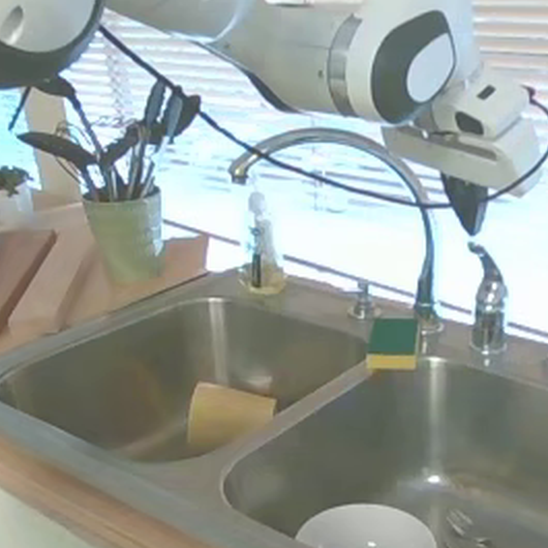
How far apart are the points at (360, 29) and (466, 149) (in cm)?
19.5
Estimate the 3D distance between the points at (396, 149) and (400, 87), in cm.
24.1
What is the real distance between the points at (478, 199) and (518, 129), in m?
0.129
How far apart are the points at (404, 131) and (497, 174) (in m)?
0.131
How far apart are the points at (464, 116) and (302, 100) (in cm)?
15.3
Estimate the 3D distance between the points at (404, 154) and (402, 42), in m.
0.246
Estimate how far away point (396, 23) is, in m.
0.673
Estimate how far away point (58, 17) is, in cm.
36.4
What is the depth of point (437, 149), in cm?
86.1
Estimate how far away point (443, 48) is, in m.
0.698
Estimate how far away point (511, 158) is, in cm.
78.1
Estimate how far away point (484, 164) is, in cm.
82.0
